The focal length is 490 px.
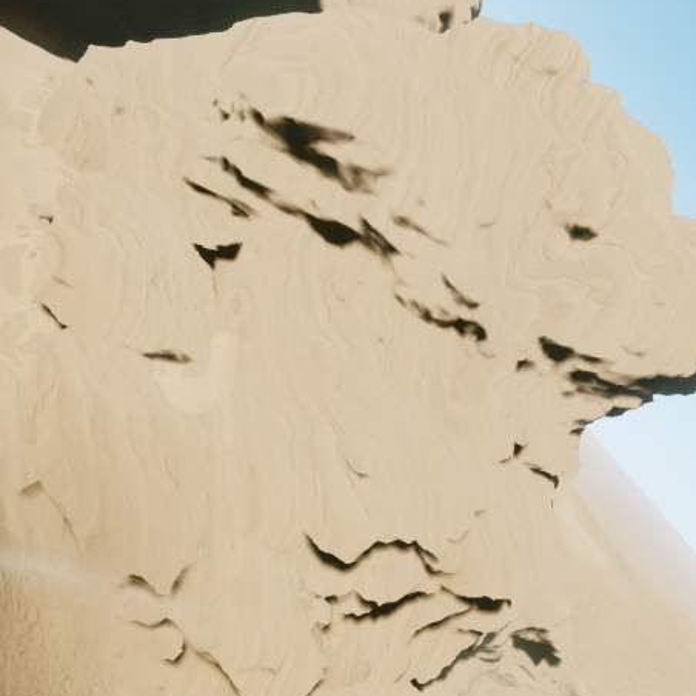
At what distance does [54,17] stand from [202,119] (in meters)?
35.0

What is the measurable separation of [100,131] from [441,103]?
24.2 m

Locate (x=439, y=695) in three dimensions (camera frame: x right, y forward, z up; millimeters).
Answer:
(8869, 43864, -33467)

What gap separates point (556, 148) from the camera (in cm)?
3892

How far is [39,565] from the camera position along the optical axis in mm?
22004

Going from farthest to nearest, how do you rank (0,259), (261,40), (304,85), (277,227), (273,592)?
1. (261,40)
2. (277,227)
3. (304,85)
4. (0,259)
5. (273,592)

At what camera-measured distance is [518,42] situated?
40.2m

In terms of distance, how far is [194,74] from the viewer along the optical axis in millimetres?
40727

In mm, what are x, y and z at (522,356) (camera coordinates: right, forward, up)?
(12799, 35404, -747)

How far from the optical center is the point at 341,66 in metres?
33.4

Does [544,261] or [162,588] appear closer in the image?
[162,588]

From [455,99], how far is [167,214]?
22.1 meters

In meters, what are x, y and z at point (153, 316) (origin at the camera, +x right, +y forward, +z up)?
(-10.61, 27.91, 1.57)

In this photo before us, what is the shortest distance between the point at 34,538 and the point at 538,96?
4559cm

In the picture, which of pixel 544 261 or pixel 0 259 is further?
pixel 544 261

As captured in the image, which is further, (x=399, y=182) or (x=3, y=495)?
(x=399, y=182)

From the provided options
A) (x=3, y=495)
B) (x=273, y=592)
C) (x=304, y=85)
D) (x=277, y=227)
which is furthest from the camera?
(x=277, y=227)

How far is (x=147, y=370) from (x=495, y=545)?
24.6 metres

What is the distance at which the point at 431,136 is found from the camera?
34.8 m

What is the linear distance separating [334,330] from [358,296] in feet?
10.8

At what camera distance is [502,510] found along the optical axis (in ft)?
110

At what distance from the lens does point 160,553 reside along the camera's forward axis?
22.7 m

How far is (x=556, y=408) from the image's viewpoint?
37.1 metres
